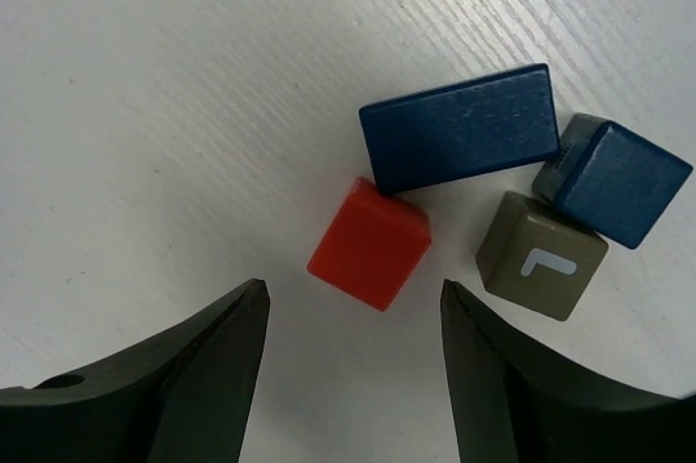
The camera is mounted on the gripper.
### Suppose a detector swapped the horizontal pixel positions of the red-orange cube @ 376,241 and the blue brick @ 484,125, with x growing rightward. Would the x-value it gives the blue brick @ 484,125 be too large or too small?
Too small.

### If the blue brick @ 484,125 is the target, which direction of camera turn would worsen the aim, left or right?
Left.

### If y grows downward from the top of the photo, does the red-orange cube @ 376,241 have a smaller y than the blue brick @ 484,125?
No.

